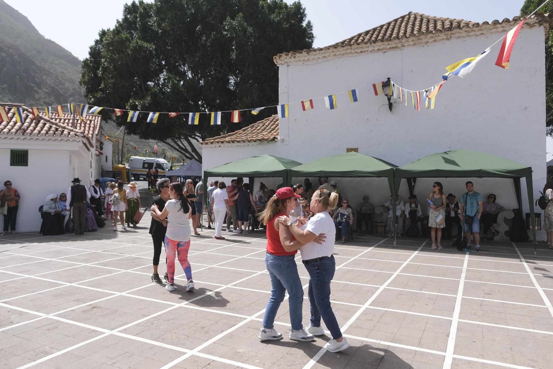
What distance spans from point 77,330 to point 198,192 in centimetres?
953

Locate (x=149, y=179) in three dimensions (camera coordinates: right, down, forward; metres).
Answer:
(-10.57, -0.38, 32.53)

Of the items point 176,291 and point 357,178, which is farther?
point 357,178

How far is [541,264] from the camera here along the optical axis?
8195 mm

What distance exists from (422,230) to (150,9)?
22.1 metres

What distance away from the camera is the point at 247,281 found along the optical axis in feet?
22.2

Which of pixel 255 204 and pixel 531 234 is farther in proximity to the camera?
pixel 255 204

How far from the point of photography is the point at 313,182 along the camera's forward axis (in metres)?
14.9

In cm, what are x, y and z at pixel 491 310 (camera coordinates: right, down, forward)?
(289, 169, 525)

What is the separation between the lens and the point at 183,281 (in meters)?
6.73

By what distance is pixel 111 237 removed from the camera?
11883 mm

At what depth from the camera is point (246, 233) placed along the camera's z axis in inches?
511

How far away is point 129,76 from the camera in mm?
23641

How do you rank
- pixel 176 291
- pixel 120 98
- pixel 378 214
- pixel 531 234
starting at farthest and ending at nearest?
pixel 120 98 > pixel 378 214 > pixel 531 234 > pixel 176 291

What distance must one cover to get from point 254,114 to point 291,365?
20.9 meters

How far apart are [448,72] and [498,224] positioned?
221 inches

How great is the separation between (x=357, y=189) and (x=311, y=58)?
5167 millimetres

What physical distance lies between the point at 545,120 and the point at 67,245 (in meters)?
13.8

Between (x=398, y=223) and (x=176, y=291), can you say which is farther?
(x=398, y=223)

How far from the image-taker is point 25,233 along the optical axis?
41.5 ft

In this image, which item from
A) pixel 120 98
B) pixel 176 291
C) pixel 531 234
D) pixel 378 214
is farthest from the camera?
pixel 120 98

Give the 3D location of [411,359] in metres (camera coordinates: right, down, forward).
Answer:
(1.31, 1.70, 3.79)

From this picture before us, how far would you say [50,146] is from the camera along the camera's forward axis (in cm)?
1291
